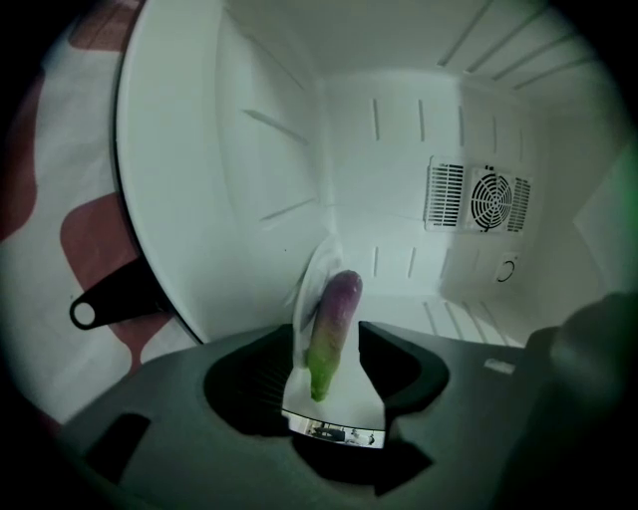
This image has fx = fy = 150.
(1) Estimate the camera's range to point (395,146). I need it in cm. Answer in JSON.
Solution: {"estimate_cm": 15.3}
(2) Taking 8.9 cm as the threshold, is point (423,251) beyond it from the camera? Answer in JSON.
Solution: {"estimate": true}
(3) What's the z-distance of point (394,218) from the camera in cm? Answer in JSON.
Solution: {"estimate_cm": 19.8}
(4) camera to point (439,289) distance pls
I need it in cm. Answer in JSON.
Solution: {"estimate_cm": 22.6}
